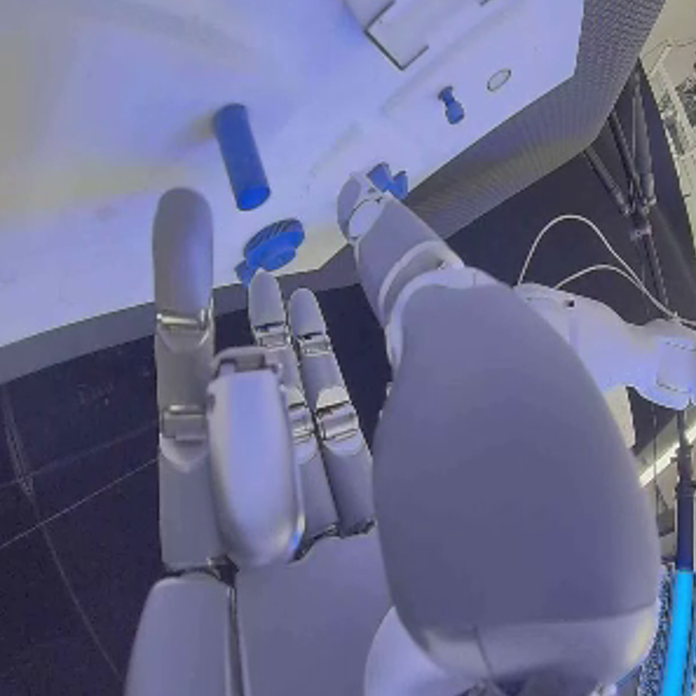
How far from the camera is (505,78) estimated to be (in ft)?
0.619

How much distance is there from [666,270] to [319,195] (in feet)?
4.735

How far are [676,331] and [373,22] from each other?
553mm

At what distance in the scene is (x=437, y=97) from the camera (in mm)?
189

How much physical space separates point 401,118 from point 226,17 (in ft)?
0.469

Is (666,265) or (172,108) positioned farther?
(666,265)

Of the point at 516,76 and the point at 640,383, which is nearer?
the point at 516,76

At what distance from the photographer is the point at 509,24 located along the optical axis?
138mm

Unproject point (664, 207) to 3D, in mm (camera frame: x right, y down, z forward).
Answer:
(1268, -470, 808)

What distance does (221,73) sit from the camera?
0.113 m

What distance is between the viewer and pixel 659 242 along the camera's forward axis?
2.736 ft

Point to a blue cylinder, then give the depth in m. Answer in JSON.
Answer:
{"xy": [244, 155], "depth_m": 0.121}

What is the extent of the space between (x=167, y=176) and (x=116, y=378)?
66.8 centimetres

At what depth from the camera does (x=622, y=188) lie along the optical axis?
19.41 inches

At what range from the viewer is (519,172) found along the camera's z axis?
453 mm

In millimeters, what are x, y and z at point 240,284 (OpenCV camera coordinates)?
(-121, -55, 342)

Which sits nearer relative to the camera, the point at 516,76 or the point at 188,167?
the point at 188,167

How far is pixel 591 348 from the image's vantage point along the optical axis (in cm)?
33.2
